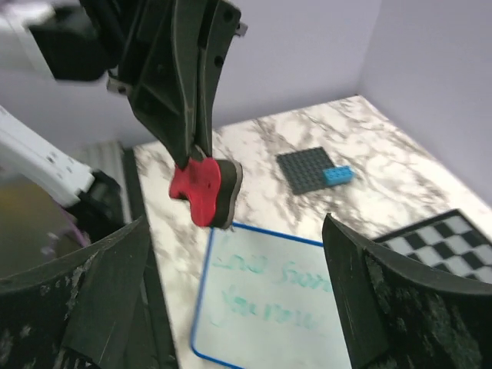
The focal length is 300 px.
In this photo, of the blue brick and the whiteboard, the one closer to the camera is the whiteboard.
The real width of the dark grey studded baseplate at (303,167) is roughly 13 cm.
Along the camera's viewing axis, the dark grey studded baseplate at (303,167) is 73 cm out.
